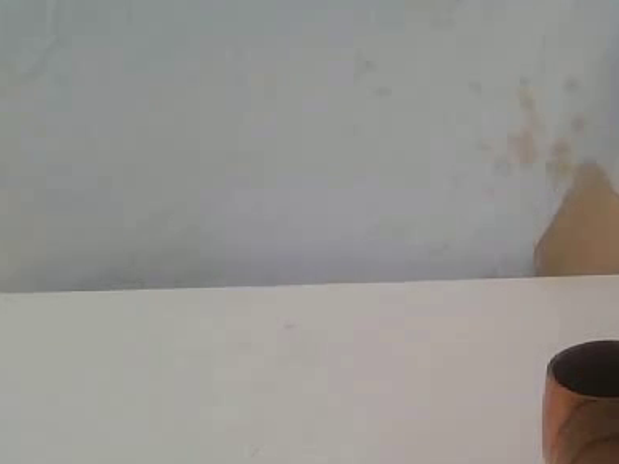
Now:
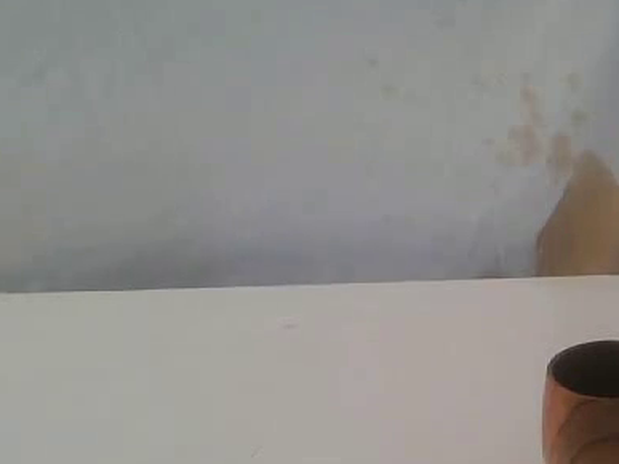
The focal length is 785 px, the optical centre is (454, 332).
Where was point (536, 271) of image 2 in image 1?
[536, 273]
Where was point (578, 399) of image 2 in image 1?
[578, 399]
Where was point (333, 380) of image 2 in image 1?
[333, 381]
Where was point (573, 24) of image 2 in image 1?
[573, 30]
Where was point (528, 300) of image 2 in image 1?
[528, 303]
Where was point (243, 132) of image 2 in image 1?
[245, 135]
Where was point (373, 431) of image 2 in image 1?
[373, 432]
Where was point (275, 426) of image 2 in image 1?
[275, 427]
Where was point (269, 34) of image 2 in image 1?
[271, 38]
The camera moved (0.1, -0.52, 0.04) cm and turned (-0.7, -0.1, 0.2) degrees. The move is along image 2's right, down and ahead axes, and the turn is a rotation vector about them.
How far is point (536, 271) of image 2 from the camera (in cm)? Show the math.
Match in image 1: (536, 273)
Lens distortion: small
Without the rotation = (536, 273) rotated by (0.7, 0.1, -0.2) degrees = (537, 263)
Shift in y = 263 - 271 = -8 px, too small to triangulate
Depth by eye ≈ 78.5 cm
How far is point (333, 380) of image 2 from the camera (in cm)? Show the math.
Match in image 1: (333, 381)
Lens distortion: small
Without the rotation = (333, 381) rotated by (0.7, 0.1, -0.2) degrees = (335, 372)
Shift in y = 372 - 380 = -8 px, too small to triangulate
Depth by eye ≈ 59.0 cm
